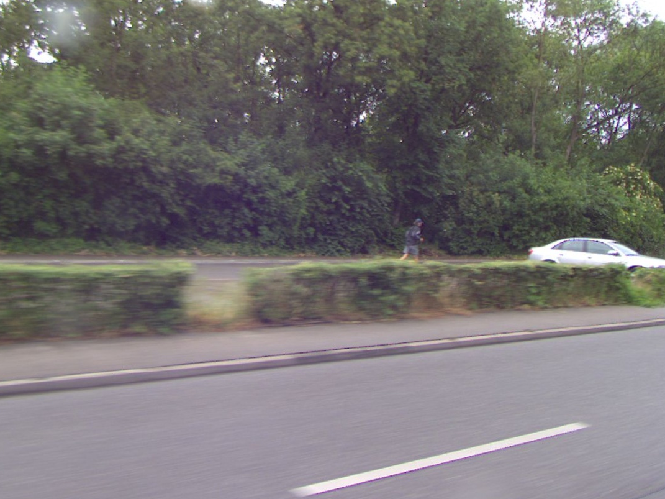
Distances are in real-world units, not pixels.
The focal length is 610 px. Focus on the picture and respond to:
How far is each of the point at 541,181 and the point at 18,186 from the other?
1142 inches

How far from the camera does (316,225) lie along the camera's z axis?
126ft

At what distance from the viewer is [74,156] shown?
73.1ft

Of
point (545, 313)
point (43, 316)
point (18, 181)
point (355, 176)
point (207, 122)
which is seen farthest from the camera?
point (355, 176)

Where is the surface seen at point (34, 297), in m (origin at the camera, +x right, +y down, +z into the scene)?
(-3.66, 0.57, 7.11)

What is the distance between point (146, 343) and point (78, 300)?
1027 millimetres

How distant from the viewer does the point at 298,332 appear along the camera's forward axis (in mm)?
8716

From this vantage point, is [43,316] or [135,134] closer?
[43,316]

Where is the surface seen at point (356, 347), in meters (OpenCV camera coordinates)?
(0.30, 1.25, 8.29)

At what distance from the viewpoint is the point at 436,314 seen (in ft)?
36.2

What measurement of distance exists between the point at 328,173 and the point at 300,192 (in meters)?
3.20

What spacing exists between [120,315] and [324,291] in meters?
3.56

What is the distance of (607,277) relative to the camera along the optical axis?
15.7 meters

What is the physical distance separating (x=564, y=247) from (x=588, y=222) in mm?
21897

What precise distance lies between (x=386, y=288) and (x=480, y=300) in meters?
2.75

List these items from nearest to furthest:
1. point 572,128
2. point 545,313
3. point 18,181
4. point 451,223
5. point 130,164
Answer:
point 545,313 < point 18,181 < point 130,164 < point 451,223 < point 572,128

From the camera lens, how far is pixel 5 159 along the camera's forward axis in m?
21.3

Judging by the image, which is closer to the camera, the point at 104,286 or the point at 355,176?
the point at 104,286

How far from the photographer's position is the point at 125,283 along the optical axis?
25.5ft

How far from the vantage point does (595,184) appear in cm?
4272

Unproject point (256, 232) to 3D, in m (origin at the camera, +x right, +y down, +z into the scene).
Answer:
(-3.72, -0.81, 29.36)

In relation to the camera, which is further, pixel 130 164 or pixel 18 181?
pixel 130 164

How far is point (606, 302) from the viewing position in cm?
1480
